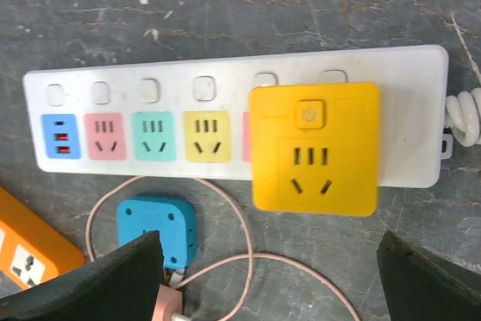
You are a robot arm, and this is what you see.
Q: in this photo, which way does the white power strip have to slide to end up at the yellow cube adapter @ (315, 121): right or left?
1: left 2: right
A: 2
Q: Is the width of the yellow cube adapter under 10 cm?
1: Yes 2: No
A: 1
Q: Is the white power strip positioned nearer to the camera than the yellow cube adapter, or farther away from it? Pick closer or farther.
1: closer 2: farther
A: 2
